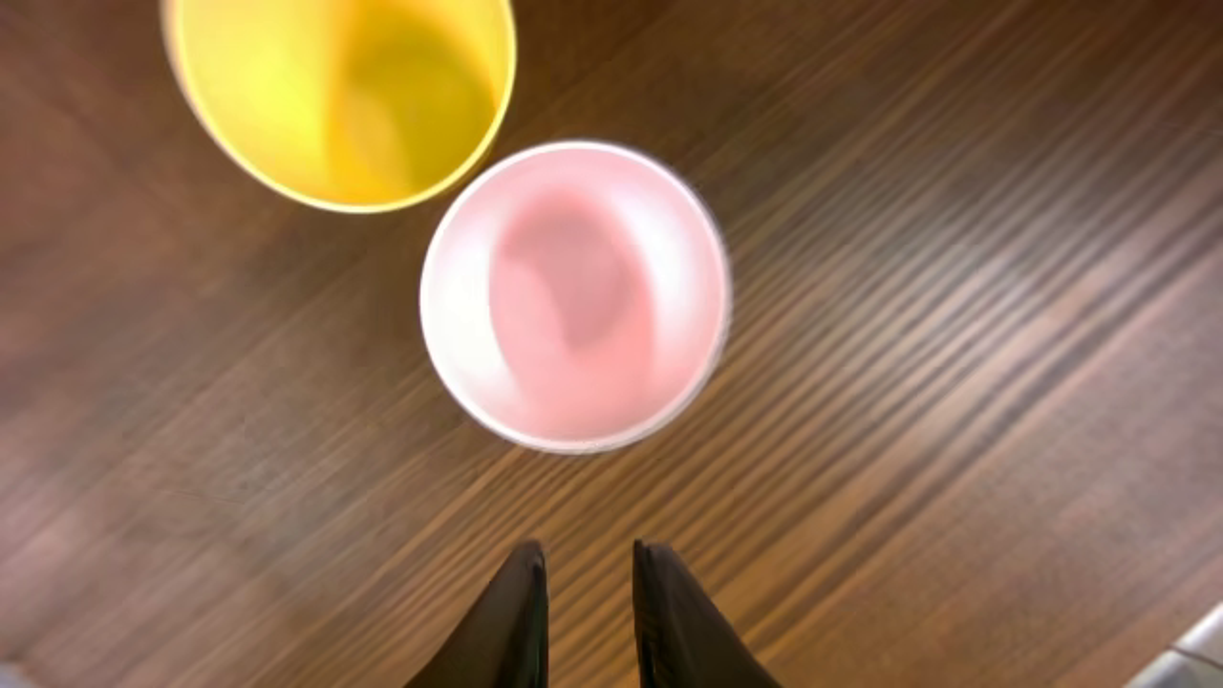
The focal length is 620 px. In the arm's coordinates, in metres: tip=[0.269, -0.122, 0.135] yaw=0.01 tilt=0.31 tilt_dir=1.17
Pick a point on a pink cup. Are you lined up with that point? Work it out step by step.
Pink cup: pixel (576, 293)
Where the gripper would land: (573, 437)
Error right in the picture ≈ 0.006 m
Error up in the picture ≈ 0.032 m
Picture right, in the arm's axes = (cos(yaw), sin(yaw)) = (cos(0.01), sin(0.01)) = (1.000, 0.010)
Picture up, in the arm's axes = (-sin(yaw), cos(yaw)) = (-0.010, 1.000)
Move = error right × picture right + error up × picture up = 0.006 × (1.000, 0.010) + 0.032 × (-0.010, 1.000) = (0.006, 0.032) m
Target = tip + move = (0.269, -0.122) + (0.006, 0.032) = (0.275, -0.090) m
Distance to move = √(0.006² + 0.032²) = 0.033 m
Lined up (within 0.02 m)? 0.033 ≥ 0.02, so no
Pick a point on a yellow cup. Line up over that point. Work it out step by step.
Yellow cup: pixel (346, 96)
Where the gripper would land: (573, 437)
Error right in the picture ≈ -0.074 m
Error up in the picture ≈ 0.101 m
Picture right, in the arm's axes = (cos(yaw), sin(yaw)) = (cos(0.01), sin(0.01)) = (1.000, 0.010)
Picture up, in the arm's axes = (-sin(yaw), cos(yaw)) = (-0.010, 1.000)
Move = error right × picture right + error up × picture up = -0.074 × (1.000, 0.010) + 0.101 × (-0.010, 1.000) = (-0.075, 0.100) m
Target = tip + move = (0.269, -0.122) + (-0.075, 0.100) = (0.194, -0.022) m
Distance to move = √((-0.075)² + 0.100²) = 0.125 m
Lined up before the move (within 0.02 m)? 0.125 ≥ 0.02, so no
